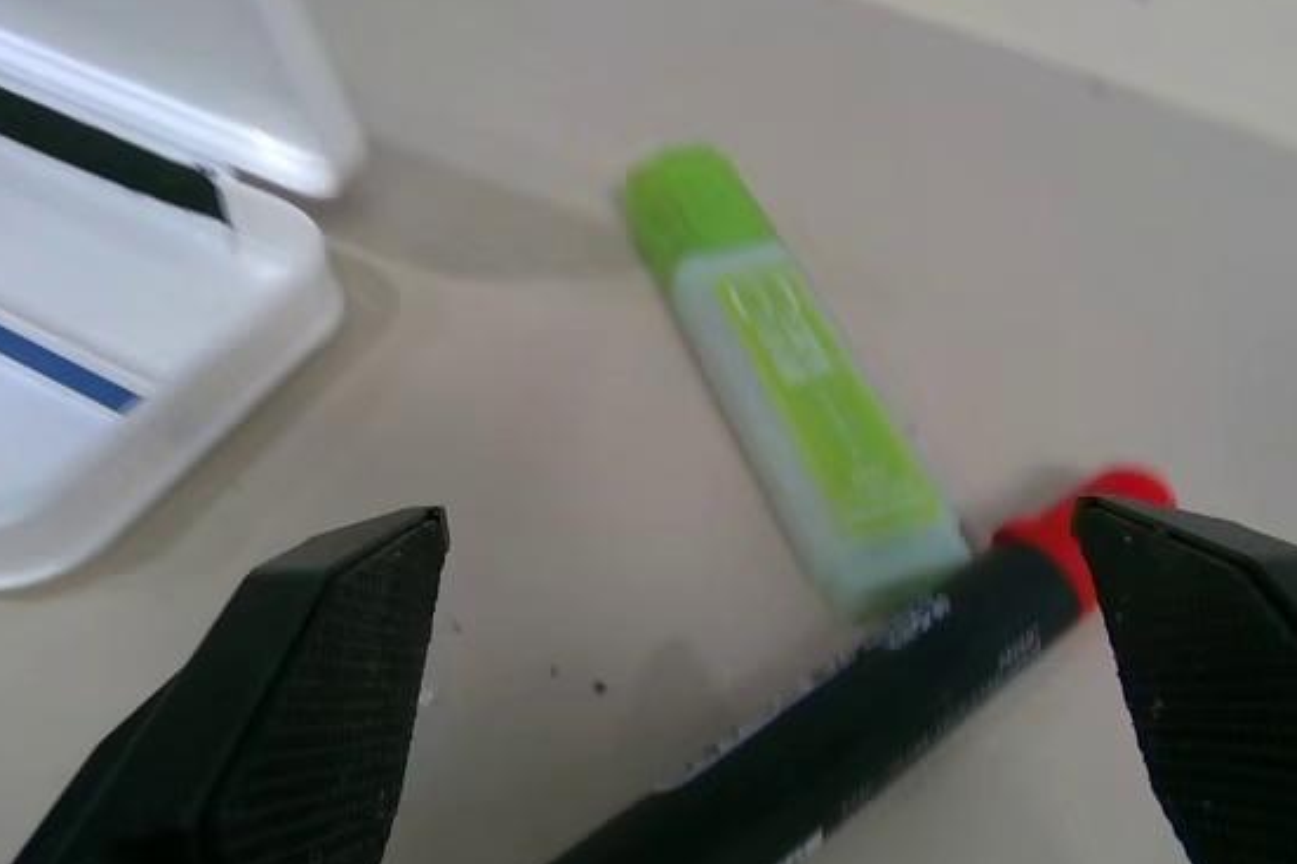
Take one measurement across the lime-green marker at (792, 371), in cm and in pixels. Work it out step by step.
Real span ≈ 2.7 cm
Edges: (722, 414), (841, 342)
Apparent span = √((841 - 722)² + (414 - 342)²) = 139 px
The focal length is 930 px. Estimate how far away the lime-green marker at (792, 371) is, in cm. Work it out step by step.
Depth = focal length × real span / apparent span = 930 × 2.7 / 139 = 18.1 cm
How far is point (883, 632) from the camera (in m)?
0.150
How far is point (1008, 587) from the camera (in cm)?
15.3
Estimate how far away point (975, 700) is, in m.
0.145
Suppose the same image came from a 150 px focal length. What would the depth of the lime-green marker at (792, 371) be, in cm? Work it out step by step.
Depth = focal length × real span / apparent span = 150 × 2.7 / 139 = 2.9 cm
